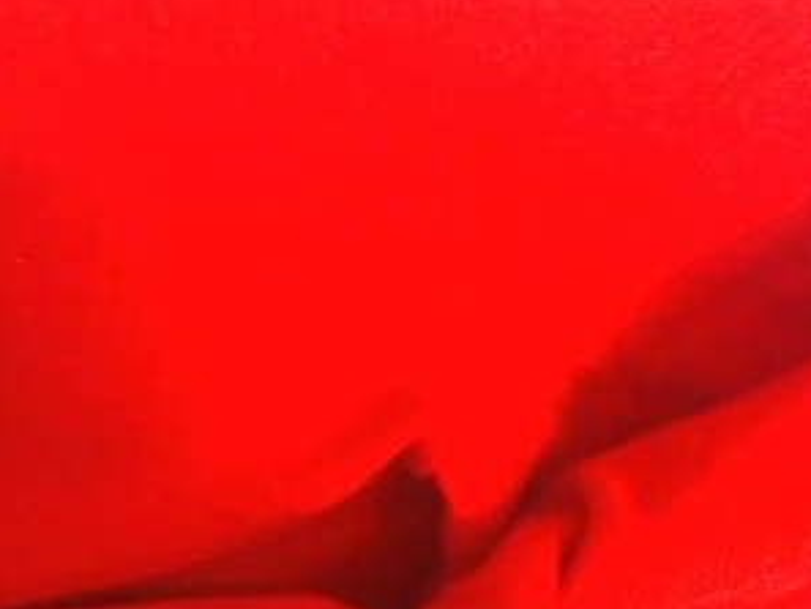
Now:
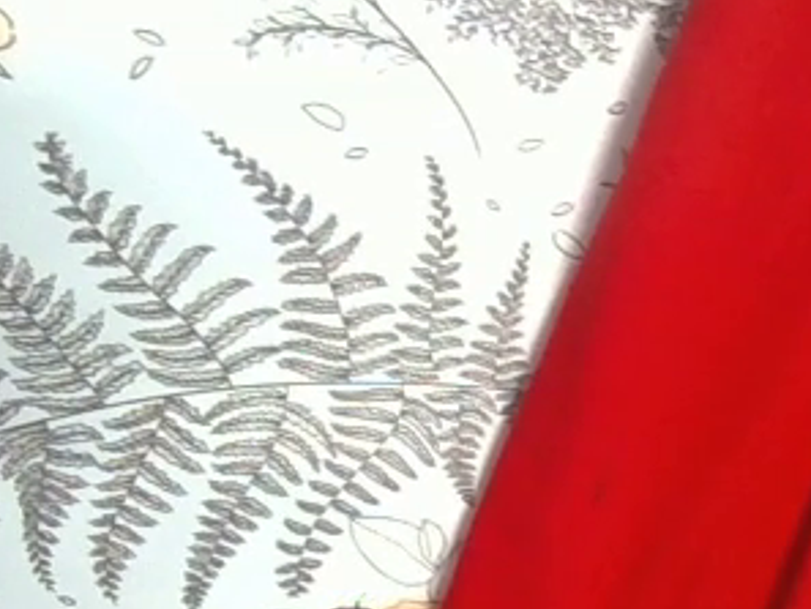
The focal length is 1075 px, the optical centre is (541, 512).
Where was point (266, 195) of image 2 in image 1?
out of view
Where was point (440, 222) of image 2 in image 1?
out of view
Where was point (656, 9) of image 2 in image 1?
out of view
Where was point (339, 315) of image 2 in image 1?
out of view
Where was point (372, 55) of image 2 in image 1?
out of view
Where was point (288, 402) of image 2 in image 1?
out of view
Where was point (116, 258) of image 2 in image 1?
out of view
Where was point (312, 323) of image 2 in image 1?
out of view
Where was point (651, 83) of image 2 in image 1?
out of view
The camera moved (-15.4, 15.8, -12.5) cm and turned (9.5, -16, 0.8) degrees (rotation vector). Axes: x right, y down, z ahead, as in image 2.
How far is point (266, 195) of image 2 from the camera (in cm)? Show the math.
Same point in image 1: out of view, so can't triangulate
Depth ≈ 20.8 cm
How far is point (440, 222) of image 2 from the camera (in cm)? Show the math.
Same point in image 1: out of view, so can't triangulate
Depth ≈ 22.4 cm
